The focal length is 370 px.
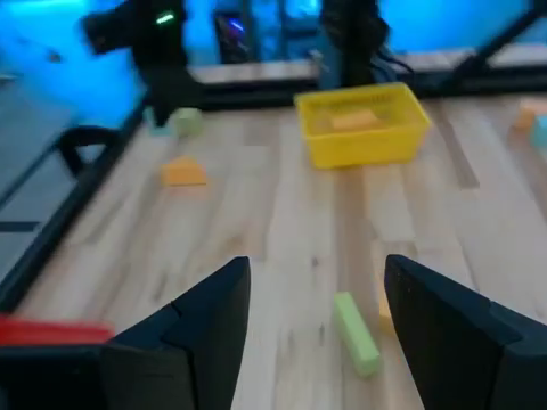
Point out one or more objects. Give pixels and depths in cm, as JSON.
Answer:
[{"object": "yellow-green bar", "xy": [354, 330], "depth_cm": 28.3}]

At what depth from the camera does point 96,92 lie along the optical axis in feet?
9.176

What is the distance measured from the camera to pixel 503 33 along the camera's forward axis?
1.667 ft

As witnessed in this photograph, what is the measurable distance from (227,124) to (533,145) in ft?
1.419

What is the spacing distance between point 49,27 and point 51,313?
4432 mm

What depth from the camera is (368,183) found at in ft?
1.473

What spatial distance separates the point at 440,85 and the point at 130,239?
49.8 centimetres

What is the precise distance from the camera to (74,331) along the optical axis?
0.287m

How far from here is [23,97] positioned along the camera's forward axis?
2907 millimetres

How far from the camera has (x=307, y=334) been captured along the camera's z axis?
316 mm

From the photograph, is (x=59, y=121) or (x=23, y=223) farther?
(x=59, y=121)

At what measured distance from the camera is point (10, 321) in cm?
29.9

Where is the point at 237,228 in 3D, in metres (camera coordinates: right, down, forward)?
(-0.040, 0.027, 0.421)

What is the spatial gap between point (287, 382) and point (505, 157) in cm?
38.1

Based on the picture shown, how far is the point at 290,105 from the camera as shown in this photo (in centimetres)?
61.2

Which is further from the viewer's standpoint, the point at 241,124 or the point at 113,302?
the point at 241,124

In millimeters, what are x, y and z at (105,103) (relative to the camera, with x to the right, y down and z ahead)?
(-1192, -724, 2647)

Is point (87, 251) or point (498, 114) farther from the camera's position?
point (498, 114)
